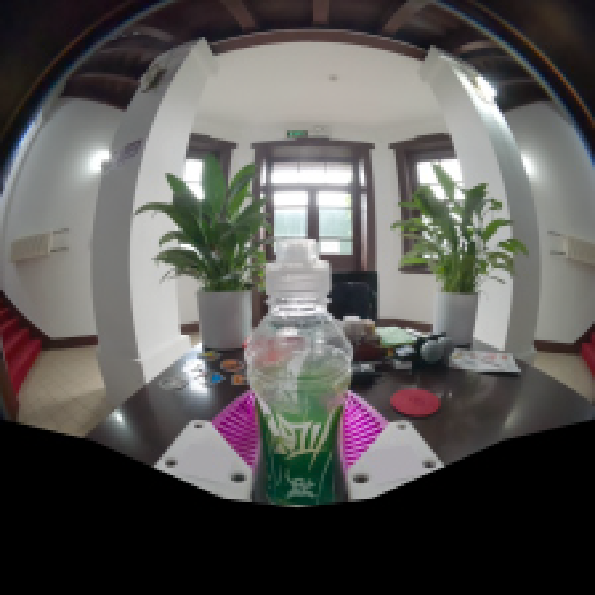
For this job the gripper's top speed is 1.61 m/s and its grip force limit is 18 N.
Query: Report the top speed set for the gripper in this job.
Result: The gripper's top speed is set to 1.61 m/s.
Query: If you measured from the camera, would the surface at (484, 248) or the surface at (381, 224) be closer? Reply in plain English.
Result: The surface at (484, 248), it seems.
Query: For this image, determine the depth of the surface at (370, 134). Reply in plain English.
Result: It's about 3.05 meters away.
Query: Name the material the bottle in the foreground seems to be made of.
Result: clear plastic
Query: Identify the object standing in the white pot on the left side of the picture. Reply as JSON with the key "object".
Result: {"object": "leafy green plant"}
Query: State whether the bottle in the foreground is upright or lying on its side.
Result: upright
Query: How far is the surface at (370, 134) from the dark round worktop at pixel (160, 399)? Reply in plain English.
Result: Somewhere around 4.24 meters.
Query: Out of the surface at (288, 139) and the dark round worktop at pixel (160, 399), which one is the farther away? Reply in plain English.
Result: The more distant is the surface at (288, 139).
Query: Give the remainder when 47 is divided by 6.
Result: 5
